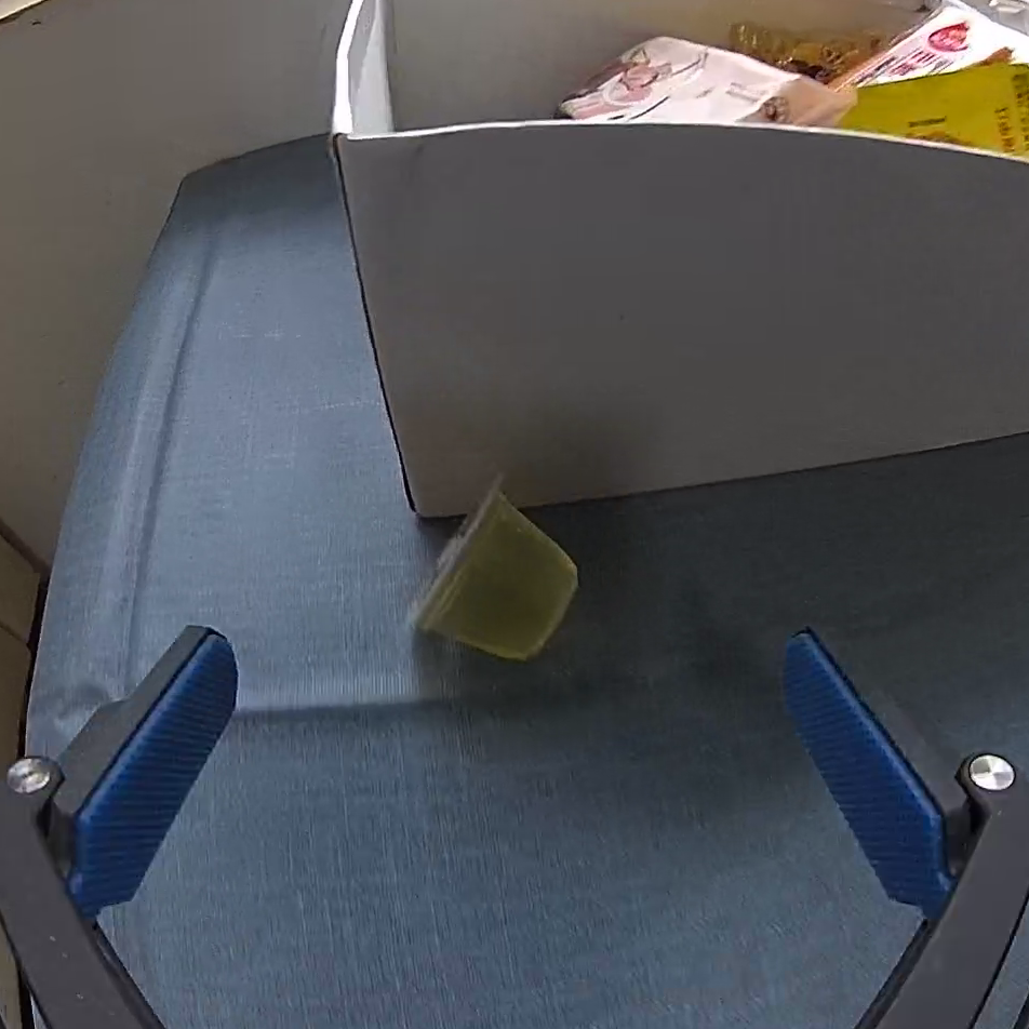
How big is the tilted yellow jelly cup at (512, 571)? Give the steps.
Physical size: about 3.5 cm
Edge pixels: (463, 646), (540, 530)
Apparent size = sqrt((540 - 463)^2 + (646 - 530)^2) = 139 px
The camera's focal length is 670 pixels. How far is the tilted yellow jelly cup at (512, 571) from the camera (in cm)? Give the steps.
Depth = focal length * physical size / apparent size = 670 * 3.5 / 139 = 16.9 cm
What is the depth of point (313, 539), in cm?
18.9
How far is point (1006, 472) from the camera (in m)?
0.201
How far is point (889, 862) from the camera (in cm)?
6.5
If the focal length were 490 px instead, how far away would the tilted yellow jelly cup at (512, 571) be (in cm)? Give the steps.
Depth = focal length * physical size / apparent size = 490 * 3.5 / 139 = 12.3 cm
